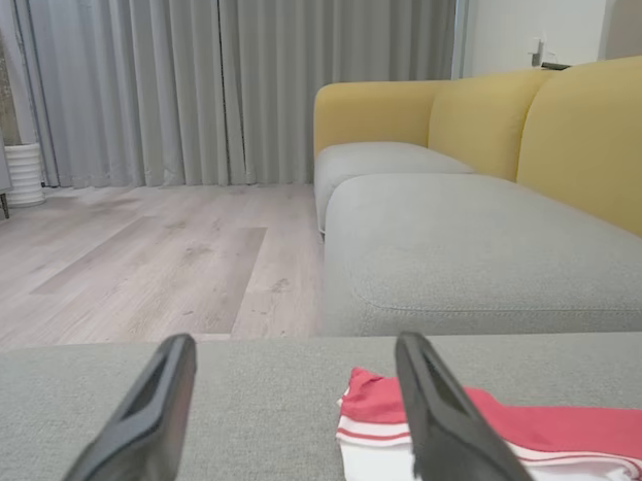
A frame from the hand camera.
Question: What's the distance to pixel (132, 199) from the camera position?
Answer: About 317.3 cm.

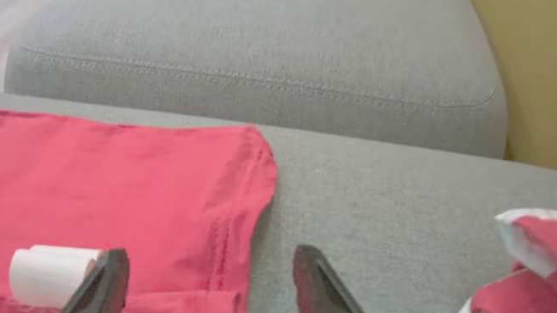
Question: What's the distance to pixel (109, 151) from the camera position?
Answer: About 23.1 cm.

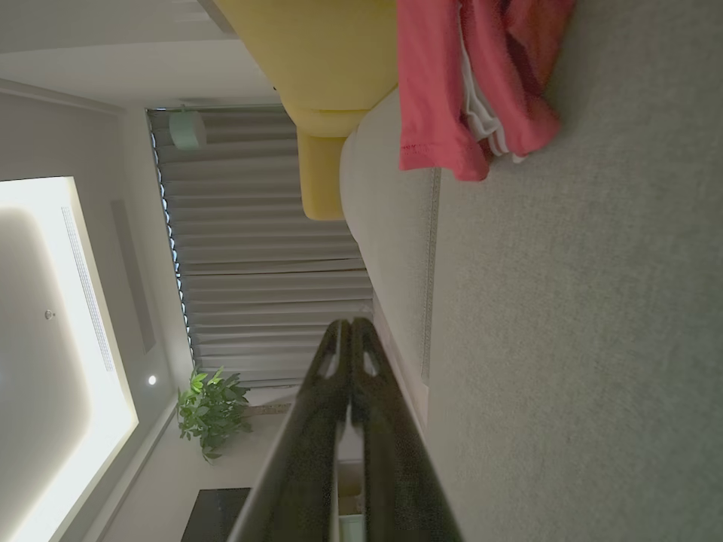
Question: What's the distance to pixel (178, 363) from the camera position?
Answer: About 397.1 cm.

